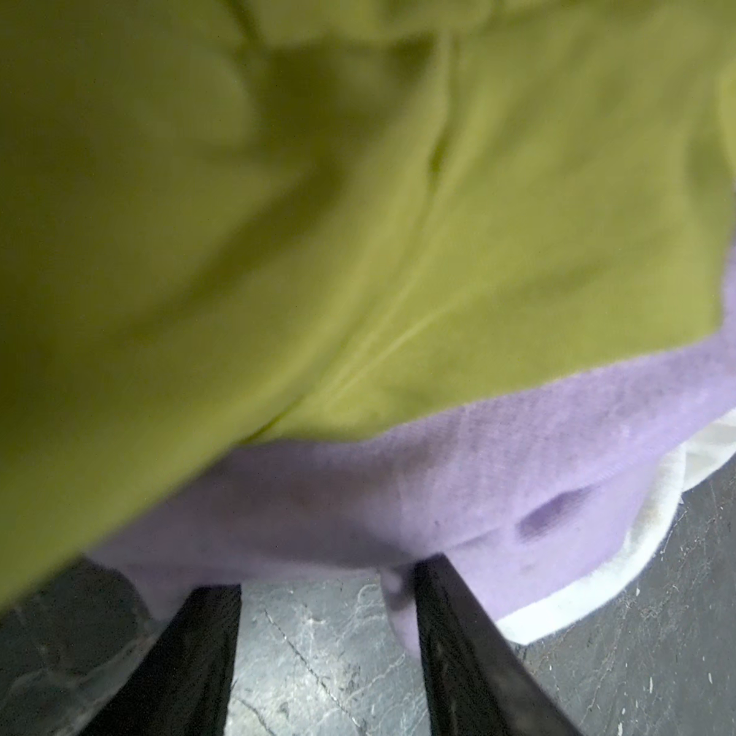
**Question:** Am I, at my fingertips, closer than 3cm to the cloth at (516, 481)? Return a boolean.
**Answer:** false

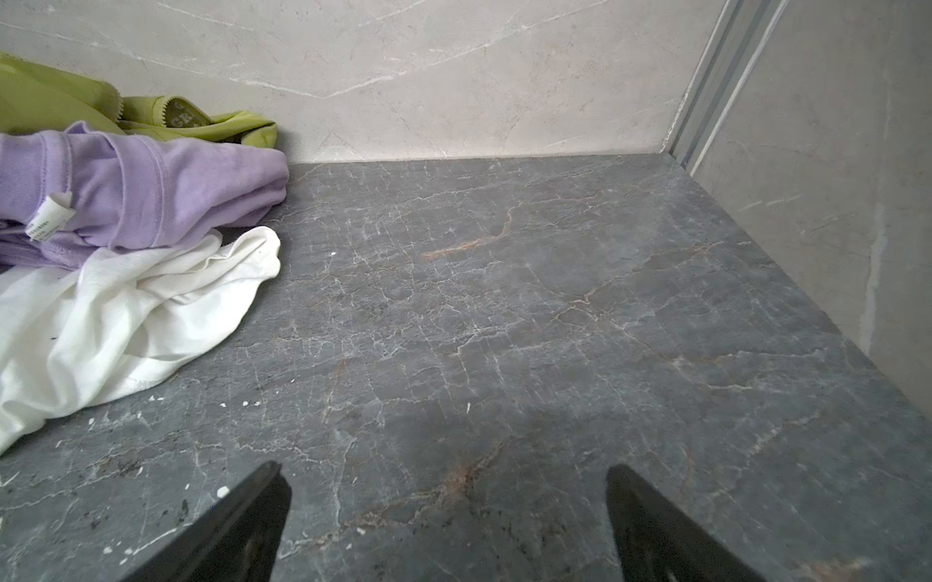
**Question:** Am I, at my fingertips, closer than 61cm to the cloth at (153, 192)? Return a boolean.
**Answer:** true

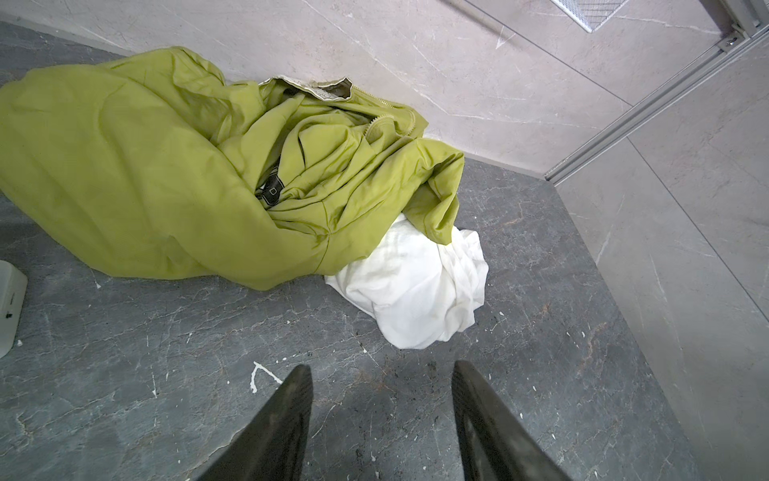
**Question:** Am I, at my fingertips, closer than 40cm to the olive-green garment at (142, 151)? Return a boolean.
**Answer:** true

